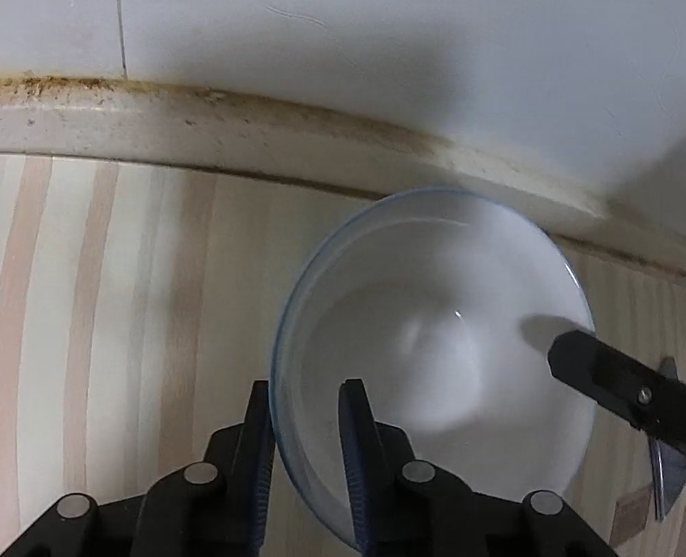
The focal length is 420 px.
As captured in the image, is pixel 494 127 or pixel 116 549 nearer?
pixel 116 549

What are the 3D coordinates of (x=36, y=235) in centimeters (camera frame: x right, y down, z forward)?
(-14.0, -2.0, 15.5)

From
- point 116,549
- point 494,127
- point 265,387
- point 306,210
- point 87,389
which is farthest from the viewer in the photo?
point 306,210

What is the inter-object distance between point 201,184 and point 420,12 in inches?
4.97

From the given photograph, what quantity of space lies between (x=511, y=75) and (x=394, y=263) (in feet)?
0.282

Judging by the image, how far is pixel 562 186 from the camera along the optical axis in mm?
225

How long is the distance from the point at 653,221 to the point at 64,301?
39.0cm

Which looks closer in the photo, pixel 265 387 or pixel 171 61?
pixel 265 387

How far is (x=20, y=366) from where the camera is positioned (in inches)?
5.62

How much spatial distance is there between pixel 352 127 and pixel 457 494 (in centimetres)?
15.1

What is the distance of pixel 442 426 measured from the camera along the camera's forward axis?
0.516 ft

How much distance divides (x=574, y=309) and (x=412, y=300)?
0.064m

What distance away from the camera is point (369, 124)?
0.582ft

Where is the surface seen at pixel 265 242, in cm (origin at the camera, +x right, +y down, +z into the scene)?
(-3.7, -1.7, 19.5)

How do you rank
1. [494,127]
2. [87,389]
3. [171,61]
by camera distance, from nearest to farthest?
[171,61], [87,389], [494,127]

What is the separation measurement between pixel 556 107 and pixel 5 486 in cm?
29.8

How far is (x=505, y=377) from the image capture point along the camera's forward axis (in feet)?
0.502

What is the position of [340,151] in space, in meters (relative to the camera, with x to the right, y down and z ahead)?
(-0.001, -0.056, 0.182)

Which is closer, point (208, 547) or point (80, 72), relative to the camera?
point (208, 547)

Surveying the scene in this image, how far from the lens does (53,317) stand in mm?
153

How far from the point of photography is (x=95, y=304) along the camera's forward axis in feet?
0.529

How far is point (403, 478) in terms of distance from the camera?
3.00 inches

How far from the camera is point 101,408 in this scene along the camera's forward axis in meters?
0.154
